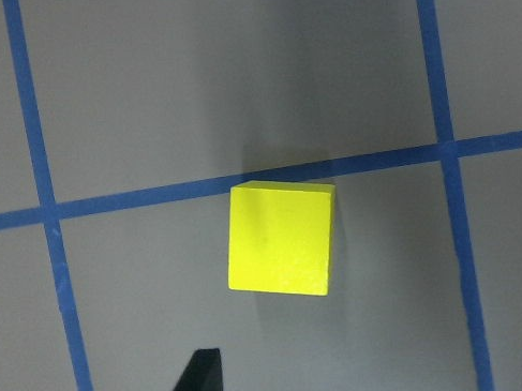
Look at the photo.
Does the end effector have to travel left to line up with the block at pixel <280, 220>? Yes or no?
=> yes
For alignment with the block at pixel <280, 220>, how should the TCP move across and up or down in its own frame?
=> left 0.038 m; up 0.028 m
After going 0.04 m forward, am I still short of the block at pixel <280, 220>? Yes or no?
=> yes
